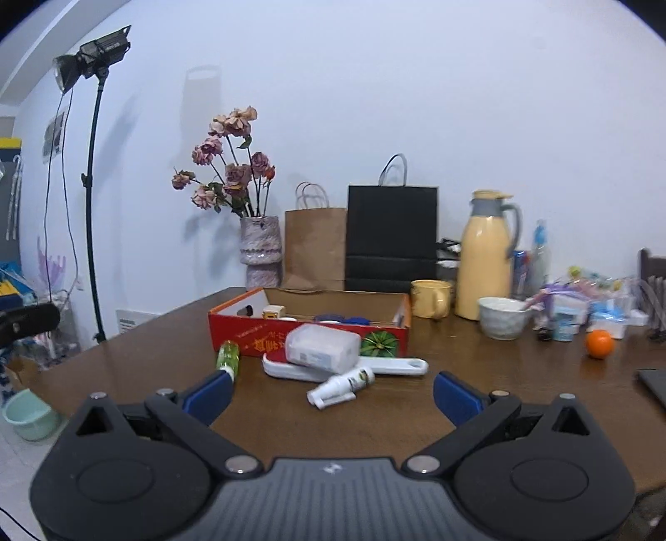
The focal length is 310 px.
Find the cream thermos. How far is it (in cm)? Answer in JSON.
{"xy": [484, 261], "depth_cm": 65.4}
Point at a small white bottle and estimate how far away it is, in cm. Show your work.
Pixel: (341, 385)
Edge pixels: (336, 375), (346, 401)
Apparent size = sqrt((346 - 336)^2 + (401 - 375)^2) = 28 px
Real size ≈ 3.5 cm
Distance = focal length * real size / apparent size = 310 * 3.5 / 28 = 38.8 cm
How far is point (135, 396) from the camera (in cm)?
35.3
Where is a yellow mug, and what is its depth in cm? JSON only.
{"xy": [431, 298], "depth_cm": 69.7}
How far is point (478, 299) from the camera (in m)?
0.61
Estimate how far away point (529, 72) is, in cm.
66.5
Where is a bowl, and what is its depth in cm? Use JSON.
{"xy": [501, 317], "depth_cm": 53.9}
